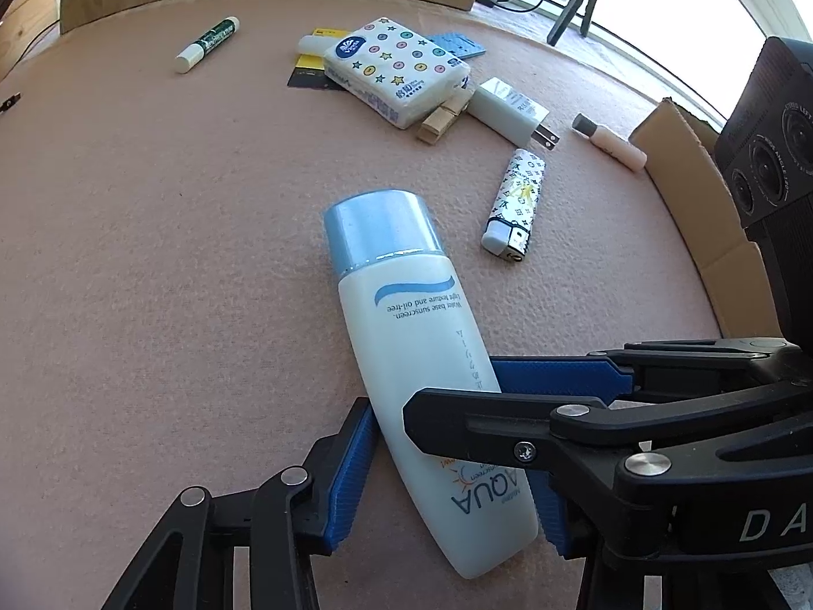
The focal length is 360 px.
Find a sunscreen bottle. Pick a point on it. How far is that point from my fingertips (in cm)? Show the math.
Where the fingertips would meet: pixel (446, 406), depth ≈ 13.1 cm
Sunscreen bottle: pixel (421, 359), depth ≈ 10.7 cm
Forward = object depth − fingertip depth = 10.7 − 13.1 = -2.4 cm
Right of the fingertips ≈ -0.7 cm
Down from the fingertips ≈ -2.1 cm
Total distance = √(forward² + right² + down²) = √((-2.4)² + (-0.7)² + (-2.1)²) = 3.3 cm
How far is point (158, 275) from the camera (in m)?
0.111
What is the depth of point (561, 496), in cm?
6.8
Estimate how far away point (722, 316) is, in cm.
22.7
